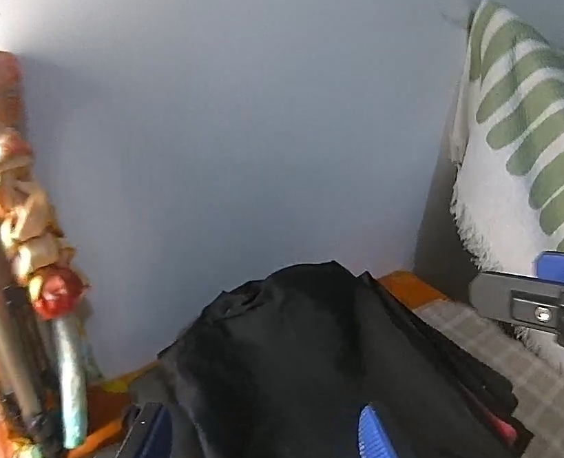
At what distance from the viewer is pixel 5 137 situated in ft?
0.67

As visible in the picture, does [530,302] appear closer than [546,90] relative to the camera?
Yes

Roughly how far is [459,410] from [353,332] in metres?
0.10

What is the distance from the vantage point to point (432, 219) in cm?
59.7

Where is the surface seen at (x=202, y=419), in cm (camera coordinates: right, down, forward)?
(-4.9, 11.6, 23.8)

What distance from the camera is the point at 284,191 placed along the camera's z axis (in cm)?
43.1

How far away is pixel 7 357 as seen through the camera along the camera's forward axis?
0.24 m

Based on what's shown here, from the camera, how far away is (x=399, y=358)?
28.0 centimetres

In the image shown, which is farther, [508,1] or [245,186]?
[508,1]

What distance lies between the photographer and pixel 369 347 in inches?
11.64

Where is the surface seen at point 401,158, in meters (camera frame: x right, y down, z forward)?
(0.153, -0.093, 0.526)

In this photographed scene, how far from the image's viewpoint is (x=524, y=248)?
1.543 ft

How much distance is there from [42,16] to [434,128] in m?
0.48

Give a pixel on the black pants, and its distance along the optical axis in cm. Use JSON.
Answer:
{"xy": [309, 430], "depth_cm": 24.8}

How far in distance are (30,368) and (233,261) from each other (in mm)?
228

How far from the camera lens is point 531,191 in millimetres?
464

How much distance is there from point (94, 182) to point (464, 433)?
31.7cm

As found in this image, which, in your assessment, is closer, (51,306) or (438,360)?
(51,306)
